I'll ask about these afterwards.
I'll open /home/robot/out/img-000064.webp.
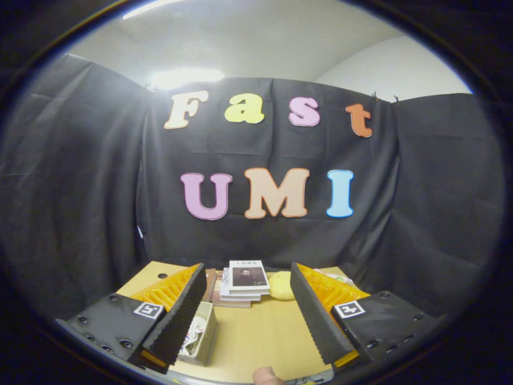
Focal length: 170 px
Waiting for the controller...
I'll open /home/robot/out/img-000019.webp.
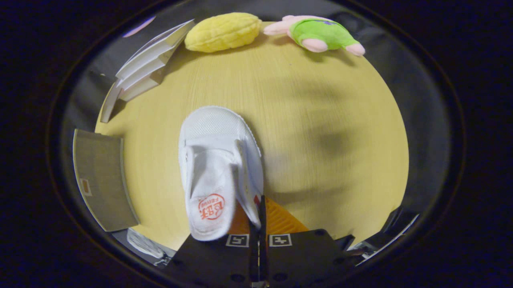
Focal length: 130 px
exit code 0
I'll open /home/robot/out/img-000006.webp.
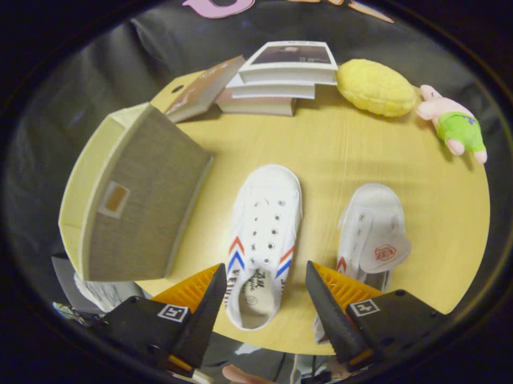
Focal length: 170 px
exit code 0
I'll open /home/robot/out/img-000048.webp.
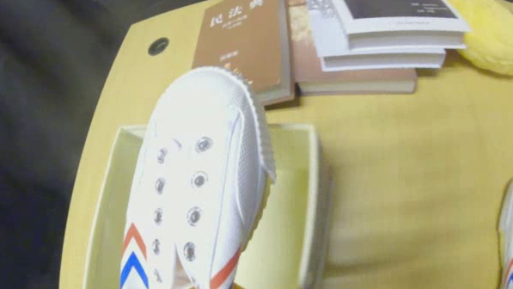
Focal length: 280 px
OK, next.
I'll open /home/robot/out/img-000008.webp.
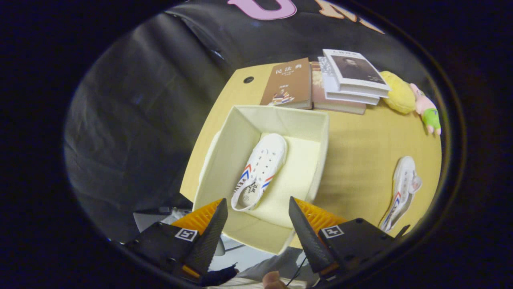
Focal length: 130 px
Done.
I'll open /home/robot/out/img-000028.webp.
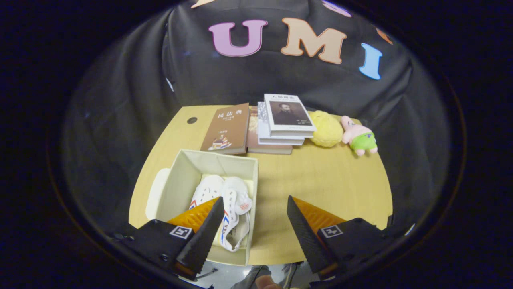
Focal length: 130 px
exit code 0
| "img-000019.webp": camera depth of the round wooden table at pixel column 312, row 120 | 15.6 cm. |
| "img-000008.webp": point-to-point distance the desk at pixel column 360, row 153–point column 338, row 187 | 11.6 cm. |
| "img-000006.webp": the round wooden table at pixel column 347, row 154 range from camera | 23.6 cm. |
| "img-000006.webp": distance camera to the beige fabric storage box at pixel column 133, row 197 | 16.9 cm. |
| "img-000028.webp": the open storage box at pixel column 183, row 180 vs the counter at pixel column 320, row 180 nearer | The open storage box. |
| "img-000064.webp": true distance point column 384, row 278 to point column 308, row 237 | 68.8 cm. |
